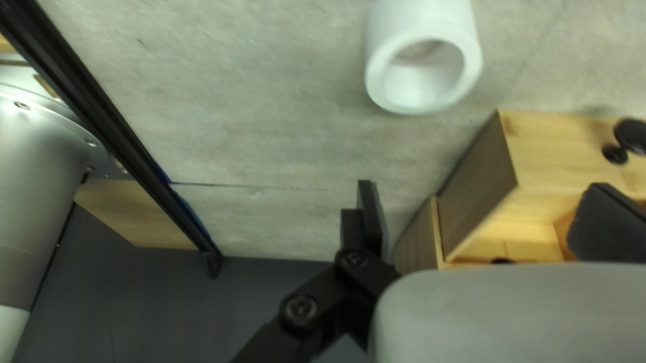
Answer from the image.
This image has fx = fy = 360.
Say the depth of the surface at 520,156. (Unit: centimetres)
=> 24.8 cm
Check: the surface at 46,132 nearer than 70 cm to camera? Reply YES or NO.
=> YES
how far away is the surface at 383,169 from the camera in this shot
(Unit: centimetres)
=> 37.0 cm
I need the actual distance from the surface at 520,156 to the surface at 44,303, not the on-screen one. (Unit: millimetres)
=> 818 mm
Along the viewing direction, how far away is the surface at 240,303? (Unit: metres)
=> 0.679 m
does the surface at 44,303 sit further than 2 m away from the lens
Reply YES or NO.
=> NO
